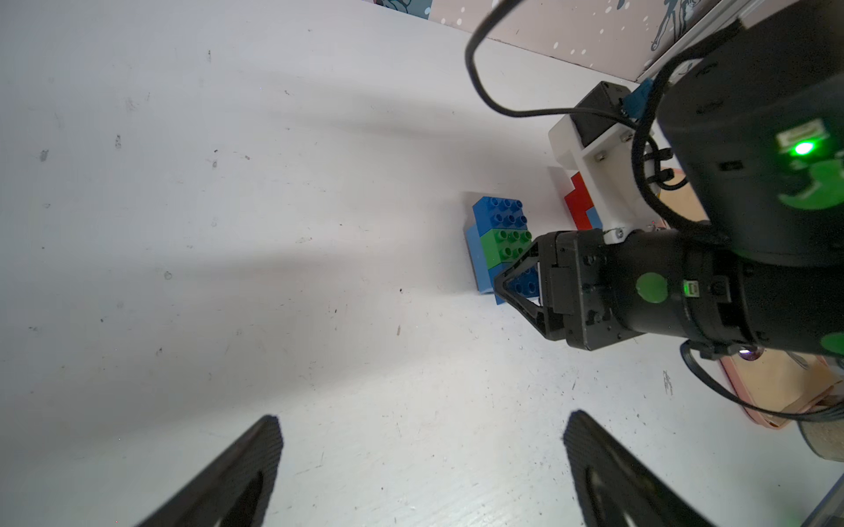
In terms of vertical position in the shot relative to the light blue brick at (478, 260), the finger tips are further down.
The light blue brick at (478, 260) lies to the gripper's right.
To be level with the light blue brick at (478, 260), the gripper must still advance 7.8 in.
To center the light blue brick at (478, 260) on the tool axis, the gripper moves 2.3 in to the right and 1.8 in down.
